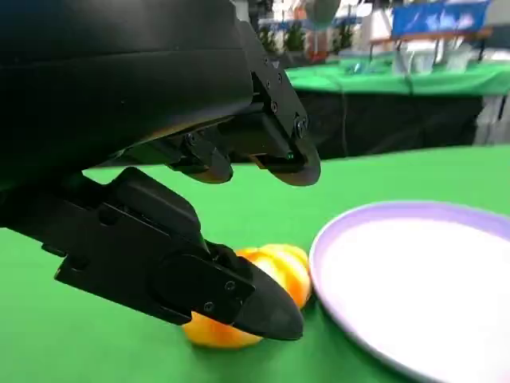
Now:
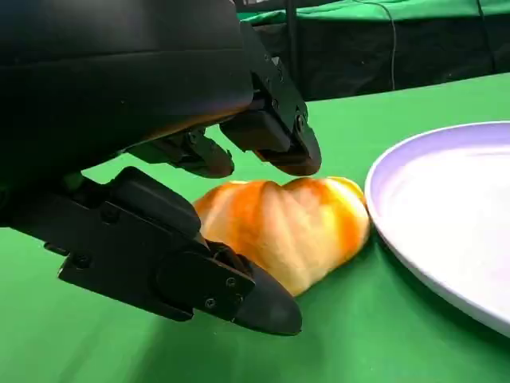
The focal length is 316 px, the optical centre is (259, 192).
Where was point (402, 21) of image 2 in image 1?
[351, 94]
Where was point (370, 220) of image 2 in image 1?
[311, 284]
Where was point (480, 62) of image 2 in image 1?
[414, 132]
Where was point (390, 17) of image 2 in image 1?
[341, 90]
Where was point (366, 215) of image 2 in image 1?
[307, 280]
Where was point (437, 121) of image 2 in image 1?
[373, 193]
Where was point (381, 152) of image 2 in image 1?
[327, 220]
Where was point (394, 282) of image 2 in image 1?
[329, 333]
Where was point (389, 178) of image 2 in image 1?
[330, 246]
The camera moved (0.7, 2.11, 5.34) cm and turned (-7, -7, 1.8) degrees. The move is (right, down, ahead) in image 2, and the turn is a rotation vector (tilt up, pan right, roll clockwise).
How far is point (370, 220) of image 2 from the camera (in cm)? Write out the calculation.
In image 1: (311, 284)
Lens distortion: small
Without the rotation = (311, 284) rotated by (7, 7, -1.8) degrees = (352, 243)
Parallax in y = 243 - 220 = 23 px
Pixels from centre = 243 - 192 = 51 px
Depth = (focal length * move down - pixels from centre * move ahead) / parallax = (316 * 2.11 - 51 * 5.34) / 23 = (666.76 - 272.34) / 23 = 394.42 / 23 = 17.1 cm
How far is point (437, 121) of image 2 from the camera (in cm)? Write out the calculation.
In image 1: (373, 193)
Lens distortion: small
Without the rotation = (373, 193) rotated by (7, 7, -1.8) degrees = (419, 149)
Parallax in y = 149 - 121 = 28 px
Pixels from centre = 149 - 192 = -43 px
Depth = (focal length * move down - pixels from centre * move ahead) / parallax = (316 * 2.11 - (-43) * 5.34) / 28 = (666.76 - (-229.62)) / 28 = 896.38 / 28 = 32.0 cm
